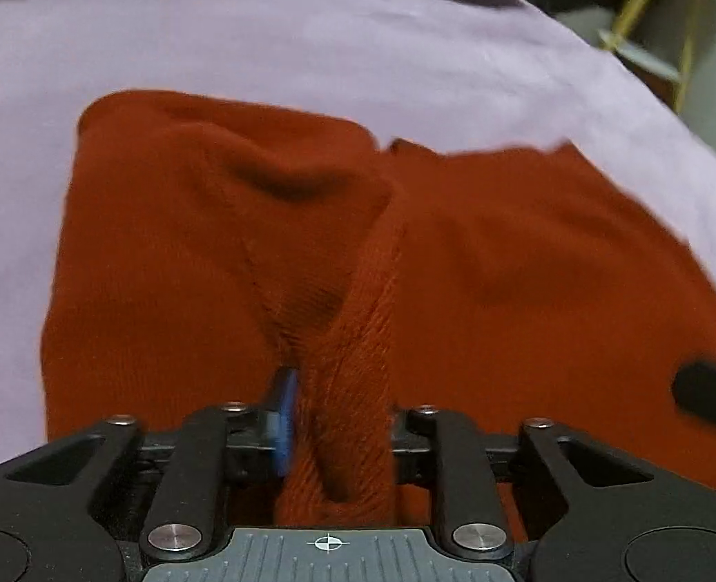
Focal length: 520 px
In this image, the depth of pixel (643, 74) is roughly 171.3cm.
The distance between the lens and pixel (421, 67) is 44.8cm.
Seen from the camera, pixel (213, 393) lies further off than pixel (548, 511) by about 7.1cm.
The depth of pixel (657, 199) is 36.1cm.
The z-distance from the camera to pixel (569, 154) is 34.6cm.
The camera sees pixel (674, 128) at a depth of 49.5cm.
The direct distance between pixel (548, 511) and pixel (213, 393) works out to 10.3cm.
